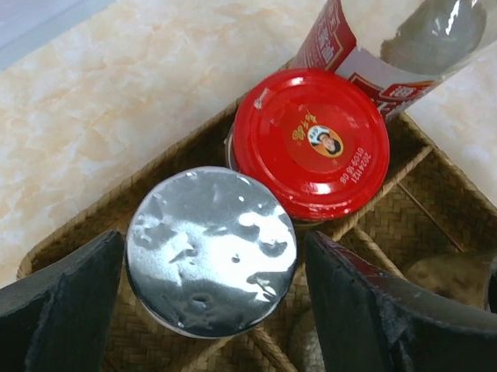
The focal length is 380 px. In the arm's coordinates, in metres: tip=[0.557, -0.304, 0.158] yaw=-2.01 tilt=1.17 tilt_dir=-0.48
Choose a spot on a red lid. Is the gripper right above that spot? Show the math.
Red lid: pixel (310, 126)
Where the gripper would land: (211, 242)
Offset right in the picture ≈ 0.039 m
Offset up in the picture ≈ 0.045 m
Picture right, in the arm's axes = (cos(yaw), sin(yaw)) = (cos(-2.01), sin(-2.01)) = (-0.425, -0.905)
Picture up, in the arm's axes = (-sin(yaw), cos(yaw)) = (0.905, -0.425)
Move = offset right * picture right + offset up * picture up = 0.039 * (-0.425, -0.905) + 0.045 * (0.905, -0.425) = (0.024, -0.054) m
Target = tip + move = (0.557, -0.304) + (0.024, -0.054) = (0.581, -0.358) m
Length of the move = sqrt(0.024^2 + (-0.054)^2) = 0.059 m
Lined up (within 0.02 m)? 0.059 >= 0.02, so no
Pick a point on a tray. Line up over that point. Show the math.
Tray: pixel (428, 217)
Where the gripper would land: (211, 242)
Offset right in the picture ≈ 0.183 m
Offset up in the picture ≈ 0.044 m
Picture right, in the arm's axes = (cos(yaw), sin(yaw)) = (cos(-2.01), sin(-2.01)) = (-0.425, -0.905)
Picture up, in the arm's axes = (-sin(yaw), cos(yaw)) = (0.905, -0.425)
Move = offset right * picture right + offset up * picture up = 0.183 * (-0.425, -0.905) + 0.044 * (0.905, -0.425) = (-0.038, -0.184) m
Target = tip + move = (0.557, -0.304) + (-0.038, -0.184) = (0.519, -0.488) m
Length of the move = sqrt((-0.038)^2 + (-0.184)^2) = 0.188 m
Lined up already (within 0.02 m)? 0.188 >= 0.02, so no
